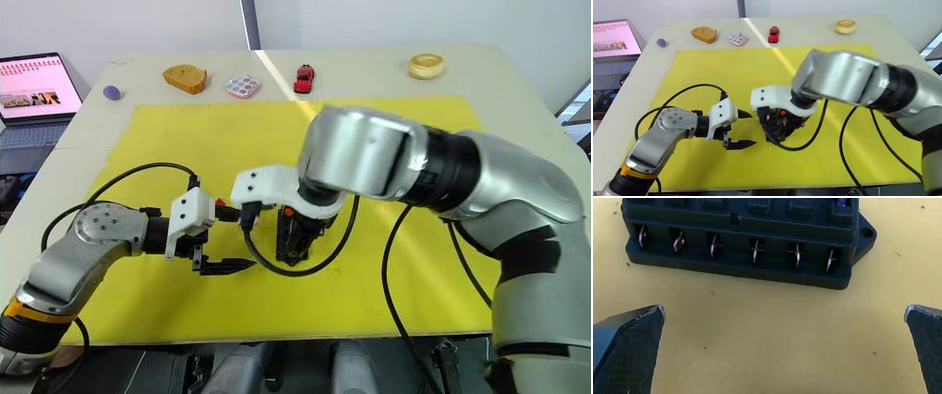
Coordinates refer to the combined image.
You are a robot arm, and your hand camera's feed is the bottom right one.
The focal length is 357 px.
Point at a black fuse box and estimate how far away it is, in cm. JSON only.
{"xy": [741, 217], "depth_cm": 12.9}
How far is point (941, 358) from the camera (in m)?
0.09
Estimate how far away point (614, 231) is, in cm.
15.9
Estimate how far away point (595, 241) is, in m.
0.16
